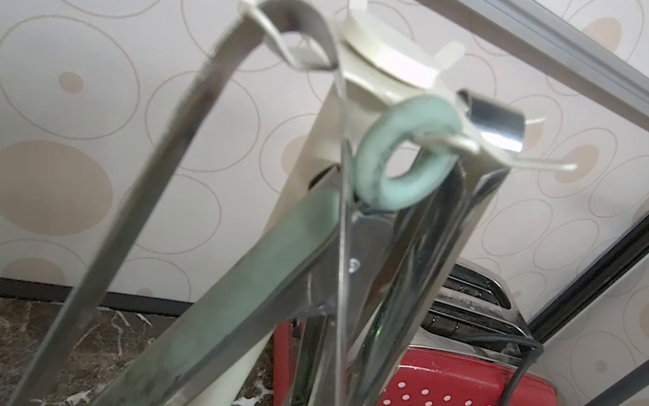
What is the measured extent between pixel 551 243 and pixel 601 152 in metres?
0.155

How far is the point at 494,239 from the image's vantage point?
2.076 feet

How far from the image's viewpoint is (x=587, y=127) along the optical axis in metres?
0.534

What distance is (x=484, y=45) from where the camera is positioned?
1.437 feet

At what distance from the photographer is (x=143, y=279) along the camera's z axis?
0.526m

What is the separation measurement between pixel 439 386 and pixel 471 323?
7.5 centimetres

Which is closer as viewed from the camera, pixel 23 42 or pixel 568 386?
pixel 23 42

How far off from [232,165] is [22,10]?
20.5 centimetres

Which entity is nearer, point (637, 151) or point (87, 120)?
point (87, 120)

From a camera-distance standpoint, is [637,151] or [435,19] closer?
[435,19]

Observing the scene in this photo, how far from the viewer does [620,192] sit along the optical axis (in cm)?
62.6

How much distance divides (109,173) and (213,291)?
382 millimetres

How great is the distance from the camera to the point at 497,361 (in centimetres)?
40.2

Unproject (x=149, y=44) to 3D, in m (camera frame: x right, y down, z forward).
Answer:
(-0.142, -0.121, 0.371)

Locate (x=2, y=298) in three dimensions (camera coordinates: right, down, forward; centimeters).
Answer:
(-30.9, 8.6, 43.6)

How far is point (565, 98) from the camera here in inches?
19.69

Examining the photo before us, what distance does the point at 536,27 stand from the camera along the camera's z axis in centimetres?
40.1

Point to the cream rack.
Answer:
(382, 52)
